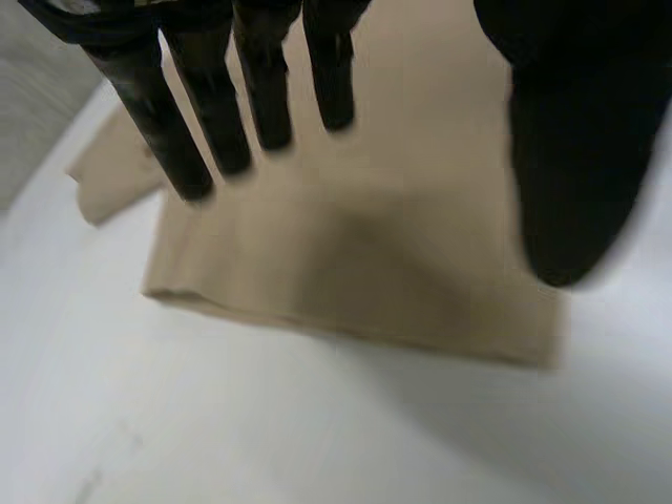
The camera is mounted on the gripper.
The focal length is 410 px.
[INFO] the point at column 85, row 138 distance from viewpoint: 26 inches
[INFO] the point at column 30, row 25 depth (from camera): 25 inches
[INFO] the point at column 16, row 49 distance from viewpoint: 24 inches
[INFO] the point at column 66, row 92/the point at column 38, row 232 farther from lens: the point at column 66, row 92
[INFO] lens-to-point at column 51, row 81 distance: 26 inches
